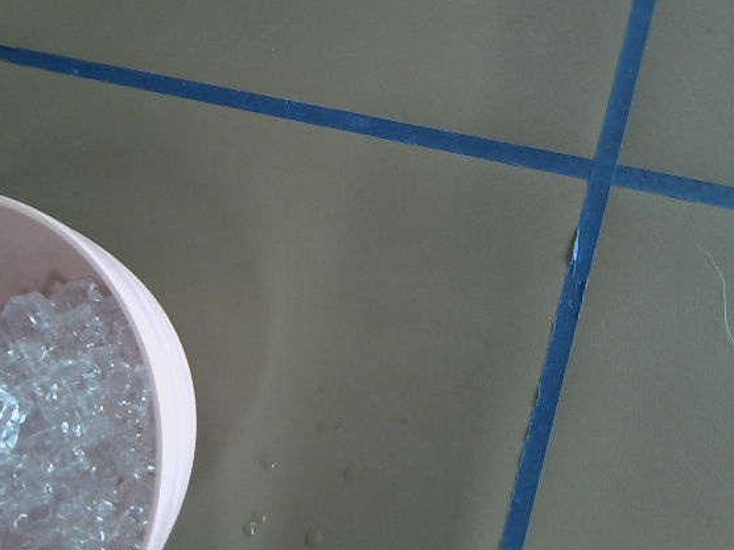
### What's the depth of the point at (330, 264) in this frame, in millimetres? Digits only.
311

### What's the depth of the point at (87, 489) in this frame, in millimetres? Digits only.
278

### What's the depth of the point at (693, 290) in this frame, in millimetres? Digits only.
283

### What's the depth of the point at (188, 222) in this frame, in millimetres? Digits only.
325

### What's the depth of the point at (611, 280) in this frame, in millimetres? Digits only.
289

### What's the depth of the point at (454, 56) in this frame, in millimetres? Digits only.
306

